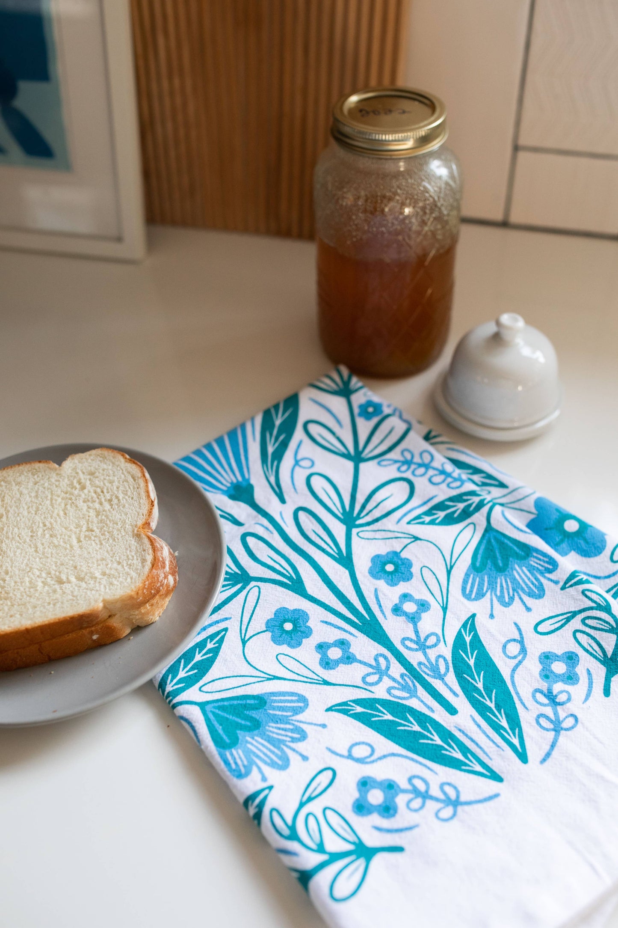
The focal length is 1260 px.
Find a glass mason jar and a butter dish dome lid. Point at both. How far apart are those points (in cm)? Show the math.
Glass mason jar: at (385, 232), depth: about 97.1 cm
Butter dish dome lid: at (501, 382), depth: about 98.3 cm
Difference in the image plane: about 14.6 cm
Depth difference = 98.3 - 97.1 = 1.2 cm
Total distance = sqrt(difference in the image plane^2 + depth difference^2) = sqrt(14.6^2 + 1.2^2) = 14.6 cm
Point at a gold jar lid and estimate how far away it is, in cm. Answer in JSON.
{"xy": [390, 122], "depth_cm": 94.9}
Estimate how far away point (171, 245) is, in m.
1.231
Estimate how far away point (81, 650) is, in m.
0.851
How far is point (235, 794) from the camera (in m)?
0.789
